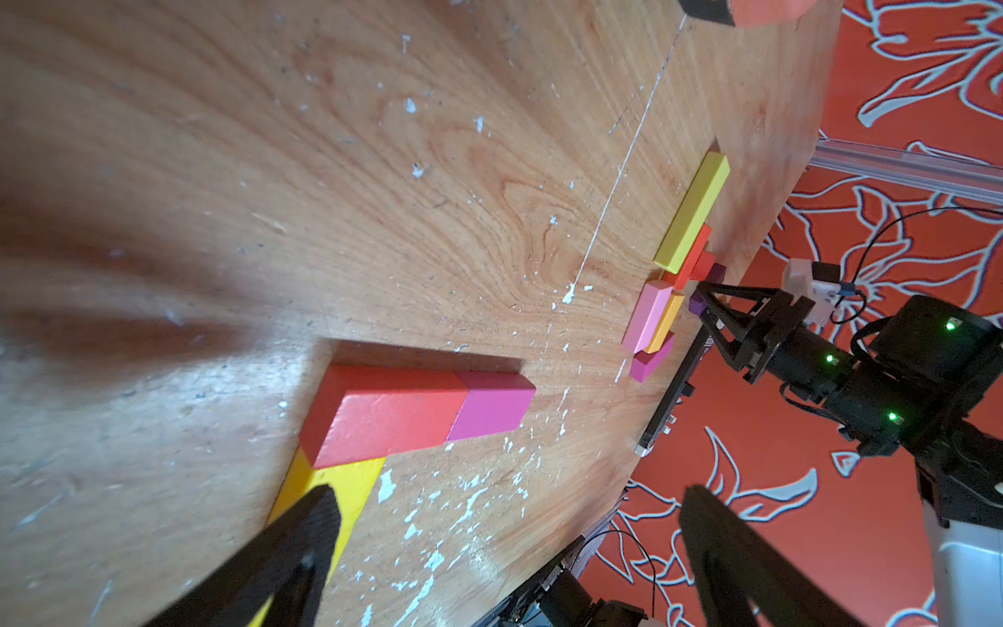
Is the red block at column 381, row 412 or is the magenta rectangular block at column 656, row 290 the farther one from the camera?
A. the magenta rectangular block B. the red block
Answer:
A
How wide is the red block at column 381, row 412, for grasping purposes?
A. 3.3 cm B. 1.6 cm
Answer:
A
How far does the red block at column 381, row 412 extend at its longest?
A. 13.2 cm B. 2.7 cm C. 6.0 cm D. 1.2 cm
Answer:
C
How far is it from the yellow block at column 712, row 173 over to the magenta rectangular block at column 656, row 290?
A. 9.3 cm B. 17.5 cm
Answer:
A
